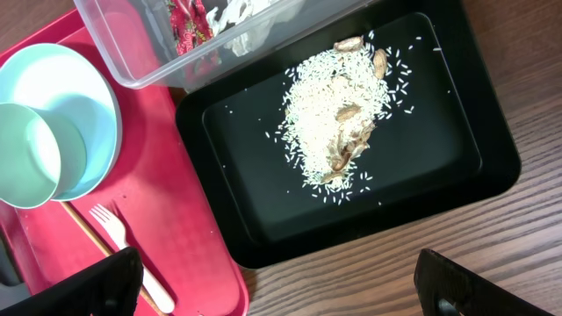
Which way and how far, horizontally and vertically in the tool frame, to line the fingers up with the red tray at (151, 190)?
0.153 m left, 0.105 m down
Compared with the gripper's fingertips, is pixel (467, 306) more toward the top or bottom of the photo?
bottom
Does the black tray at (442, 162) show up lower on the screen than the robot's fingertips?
no
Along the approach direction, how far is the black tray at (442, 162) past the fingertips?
approx. 0.176 m
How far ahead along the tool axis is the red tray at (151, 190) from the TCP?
approx. 0.219 m
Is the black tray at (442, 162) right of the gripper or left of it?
right
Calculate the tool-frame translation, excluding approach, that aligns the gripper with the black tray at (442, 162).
0.157 m right, 0.047 m down
